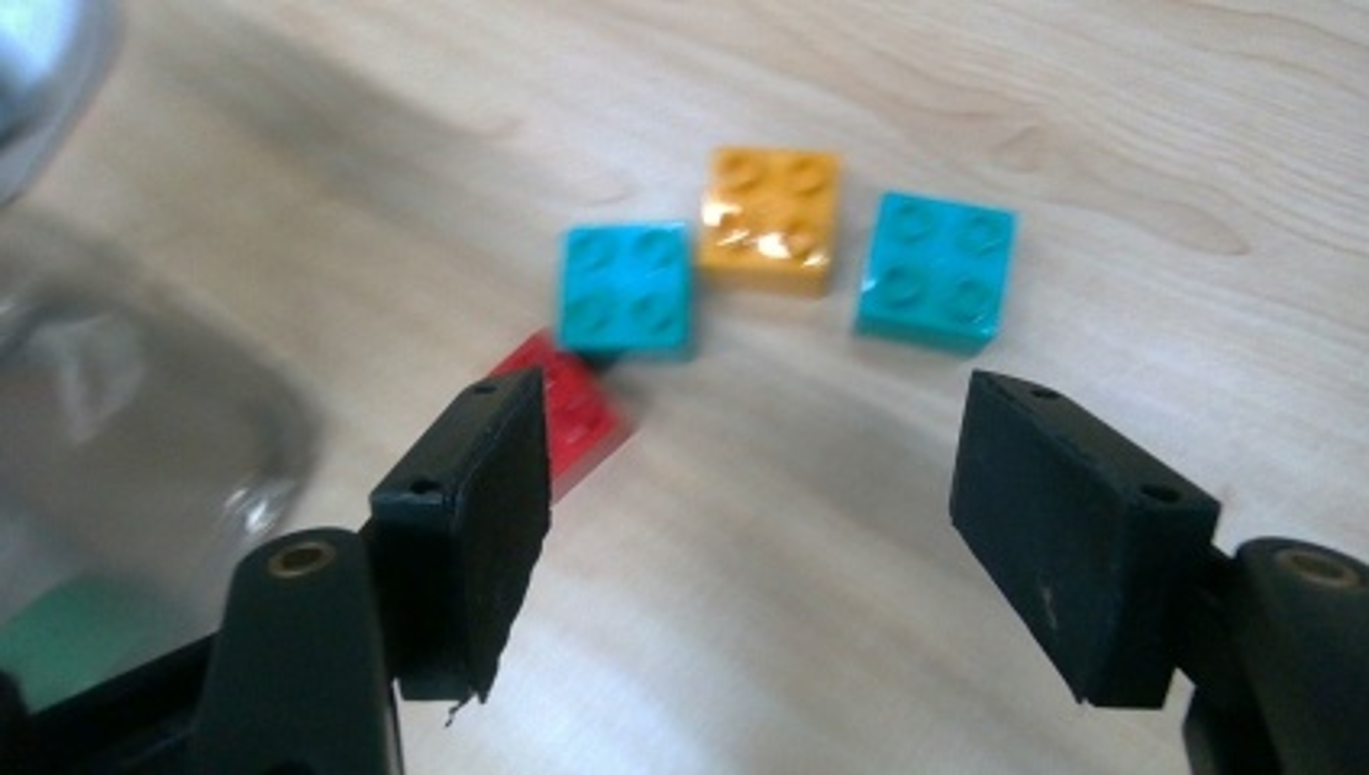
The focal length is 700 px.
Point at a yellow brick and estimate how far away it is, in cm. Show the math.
Position in the image: (766, 240)
Edges: (762, 288), (774, 149)
Apparent size = √((774 - 762)² + (288 - 149)²) = 140 px
Actual size ≈ 3.4 cm
Depth = focal length · actual size / apparent size = 700 · 3.4 / 140 = 17.0 cm
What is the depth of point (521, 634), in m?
0.178
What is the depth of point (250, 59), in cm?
22.8
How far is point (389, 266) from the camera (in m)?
0.205
